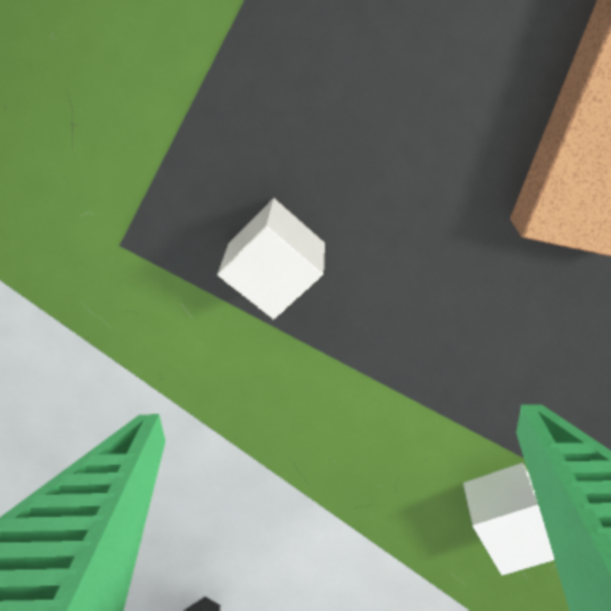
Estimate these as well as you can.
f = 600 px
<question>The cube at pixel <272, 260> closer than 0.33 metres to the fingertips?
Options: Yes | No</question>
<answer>Yes</answer>
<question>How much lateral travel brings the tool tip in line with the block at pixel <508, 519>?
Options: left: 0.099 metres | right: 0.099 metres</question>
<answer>right: 0.099 metres</answer>
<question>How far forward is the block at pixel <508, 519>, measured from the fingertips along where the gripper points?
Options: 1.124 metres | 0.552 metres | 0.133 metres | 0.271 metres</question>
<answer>0.133 metres</answer>
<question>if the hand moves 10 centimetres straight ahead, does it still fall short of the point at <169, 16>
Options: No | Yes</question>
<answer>Yes</answer>
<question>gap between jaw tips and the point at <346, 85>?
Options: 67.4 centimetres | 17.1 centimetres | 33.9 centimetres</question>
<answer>17.1 centimetres</answer>
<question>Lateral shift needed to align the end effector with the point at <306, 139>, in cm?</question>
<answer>Left: 1.2 centimetres</answer>
